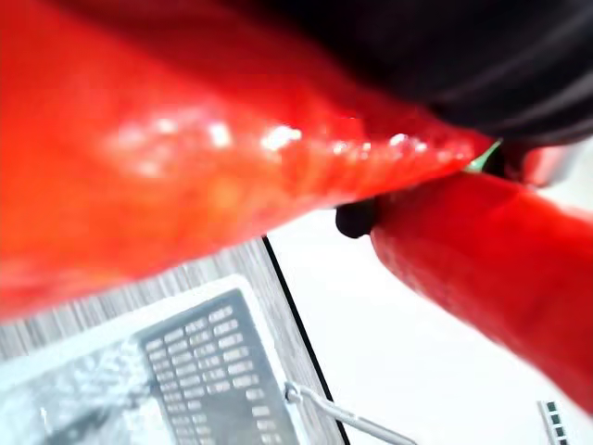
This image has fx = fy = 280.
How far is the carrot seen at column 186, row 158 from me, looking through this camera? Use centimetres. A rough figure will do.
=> 4cm
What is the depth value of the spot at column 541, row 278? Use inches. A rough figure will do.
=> 3in
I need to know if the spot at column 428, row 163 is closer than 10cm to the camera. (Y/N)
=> Y
